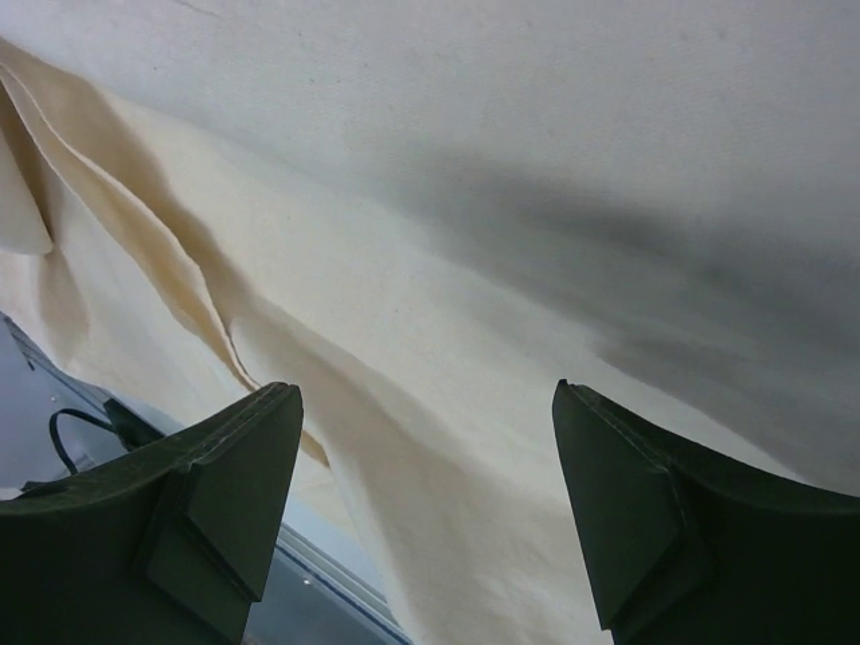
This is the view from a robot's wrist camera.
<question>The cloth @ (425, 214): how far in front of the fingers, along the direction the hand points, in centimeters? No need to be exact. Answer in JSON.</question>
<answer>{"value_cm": 7}</answer>
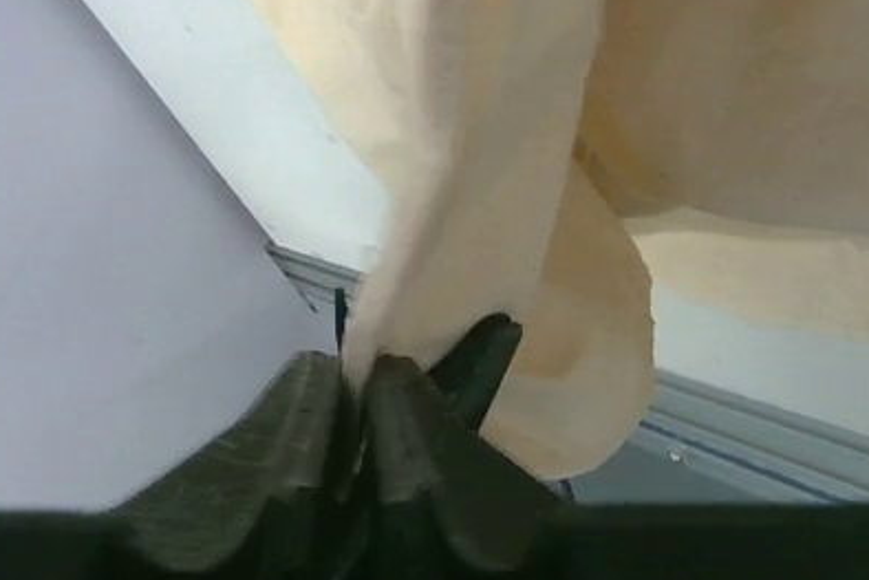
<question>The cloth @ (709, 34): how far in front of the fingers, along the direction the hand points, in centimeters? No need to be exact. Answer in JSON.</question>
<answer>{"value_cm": 12}</answer>
